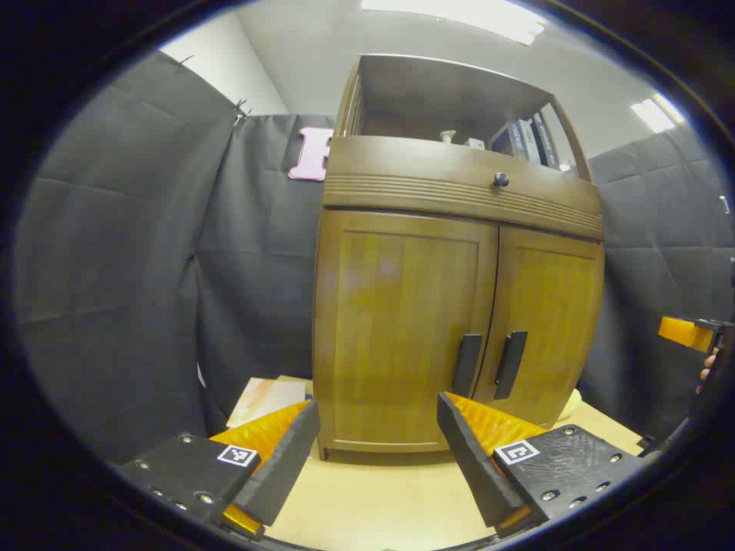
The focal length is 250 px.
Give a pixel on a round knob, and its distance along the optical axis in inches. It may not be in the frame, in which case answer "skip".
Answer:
(501,180), 14 inches
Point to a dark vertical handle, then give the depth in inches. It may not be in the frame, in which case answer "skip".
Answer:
(466,364), 14 inches
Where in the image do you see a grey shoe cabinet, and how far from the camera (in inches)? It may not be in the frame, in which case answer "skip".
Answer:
skip
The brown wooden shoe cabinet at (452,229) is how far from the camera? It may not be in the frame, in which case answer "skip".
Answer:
15 inches.
